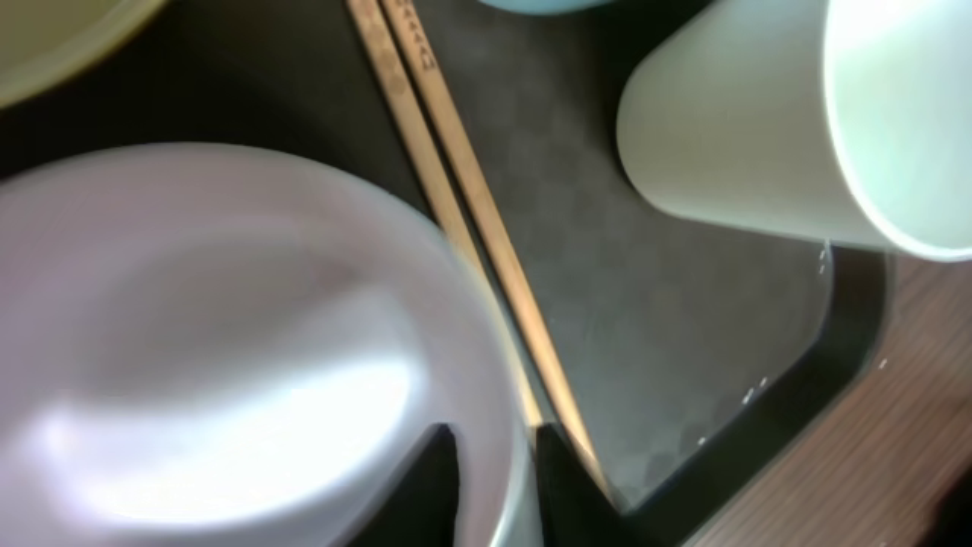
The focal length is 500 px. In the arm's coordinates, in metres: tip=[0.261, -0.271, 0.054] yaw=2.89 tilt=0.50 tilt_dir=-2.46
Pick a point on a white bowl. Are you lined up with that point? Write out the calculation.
White bowl: at (230, 350)
Spot straight below the gripper: (425, 370)
Gap right in the picture ≈ -0.053 m
Gap up in the picture ≈ 0.011 m
Picture right, in the arm's axes = (cos(yaw), sin(yaw)) = (cos(2.89), sin(2.89)) = (-0.969, 0.249)
Picture up, in the arm's axes = (-sin(yaw), cos(yaw)) = (-0.249, -0.969)
Move = gap right × picture right + gap up × picture up = -0.053 × (-0.969, 0.249) + 0.011 × (-0.249, -0.969) = (0.049, -0.024) m
Target = tip + move = (0.261, -0.271) + (0.049, -0.024) = (0.310, -0.295) m
Length of the move = √(0.049² + (-0.024)²) = 0.055 m
Lined up (within 0.02 m)? 0.055 ≥ 0.02, so no
